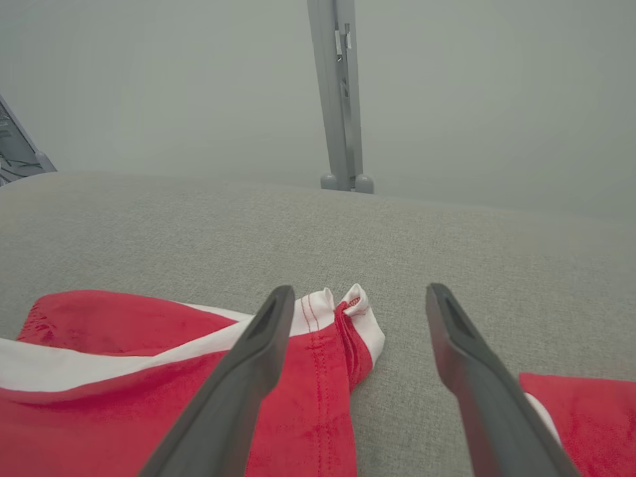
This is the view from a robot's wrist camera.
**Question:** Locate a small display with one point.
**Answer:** Not in this picture

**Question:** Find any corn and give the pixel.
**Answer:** Not in the image

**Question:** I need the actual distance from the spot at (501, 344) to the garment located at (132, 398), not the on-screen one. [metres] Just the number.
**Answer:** 0.235

